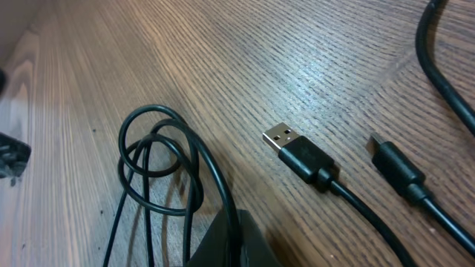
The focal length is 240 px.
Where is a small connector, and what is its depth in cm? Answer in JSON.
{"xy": [306, 159], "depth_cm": 9.9}
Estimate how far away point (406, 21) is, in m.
0.10
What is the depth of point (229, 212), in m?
0.08
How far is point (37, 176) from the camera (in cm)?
25.4
